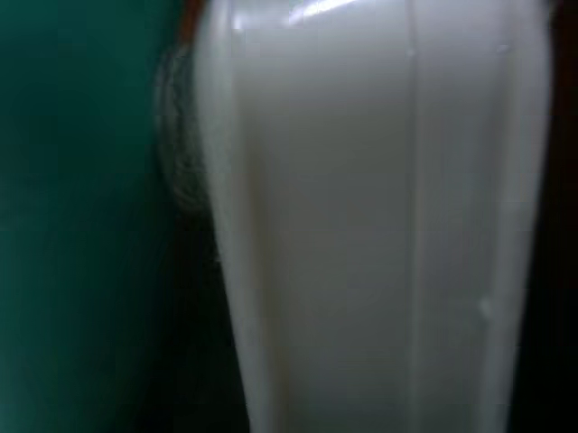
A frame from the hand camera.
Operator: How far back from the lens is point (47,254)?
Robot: Close to 4.4 centimeters.
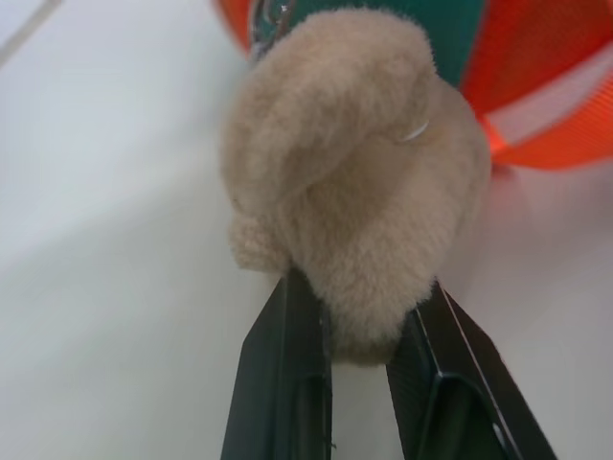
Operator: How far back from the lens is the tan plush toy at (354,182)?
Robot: Close to 6.8 centimeters.
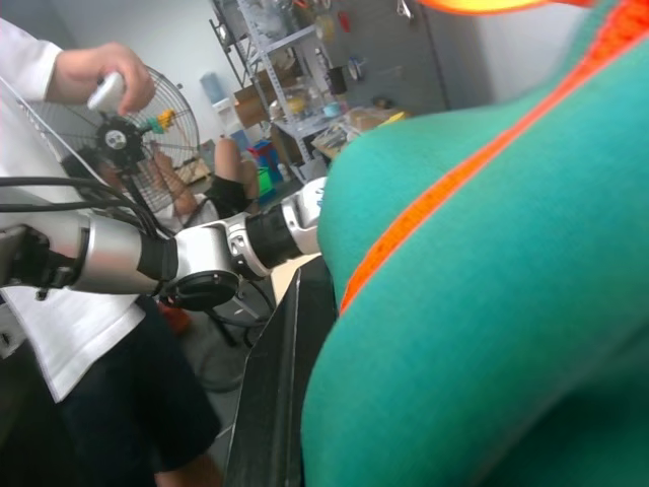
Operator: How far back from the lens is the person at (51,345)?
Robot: Close to 59.0 centimeters.
